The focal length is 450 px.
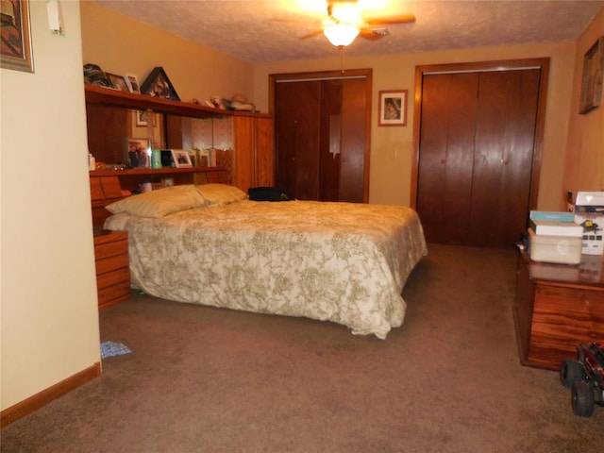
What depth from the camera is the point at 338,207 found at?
13.8 ft

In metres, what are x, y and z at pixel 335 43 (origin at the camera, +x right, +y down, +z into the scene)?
(0.27, -1.45, 3.53)

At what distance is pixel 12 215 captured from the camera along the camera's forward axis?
1783 millimetres

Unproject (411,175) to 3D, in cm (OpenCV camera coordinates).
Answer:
(140, -66, 571)

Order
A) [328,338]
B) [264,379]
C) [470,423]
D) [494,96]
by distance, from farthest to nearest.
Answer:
[494,96] → [328,338] → [264,379] → [470,423]

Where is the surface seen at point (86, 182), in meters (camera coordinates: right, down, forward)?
(-1.02, -0.21, 2.11)

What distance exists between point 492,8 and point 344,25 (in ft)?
4.66

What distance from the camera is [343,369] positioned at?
7.69ft

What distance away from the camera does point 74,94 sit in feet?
6.59

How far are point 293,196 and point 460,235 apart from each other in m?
2.26

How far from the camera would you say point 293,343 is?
267cm

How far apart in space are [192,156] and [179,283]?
1958 millimetres

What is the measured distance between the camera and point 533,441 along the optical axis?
176 centimetres

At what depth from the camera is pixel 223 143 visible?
5.12m

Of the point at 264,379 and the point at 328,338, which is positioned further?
the point at 328,338

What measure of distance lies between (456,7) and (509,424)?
3.32 meters

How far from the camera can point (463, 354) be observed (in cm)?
254

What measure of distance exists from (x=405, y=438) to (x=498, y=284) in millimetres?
2526

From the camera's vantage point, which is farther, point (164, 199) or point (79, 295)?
point (164, 199)

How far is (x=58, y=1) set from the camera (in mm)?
1895

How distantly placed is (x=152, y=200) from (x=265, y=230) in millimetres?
1112

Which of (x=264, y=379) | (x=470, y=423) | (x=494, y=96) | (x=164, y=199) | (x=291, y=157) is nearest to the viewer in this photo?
(x=470, y=423)

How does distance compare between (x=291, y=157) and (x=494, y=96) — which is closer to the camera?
(x=494, y=96)
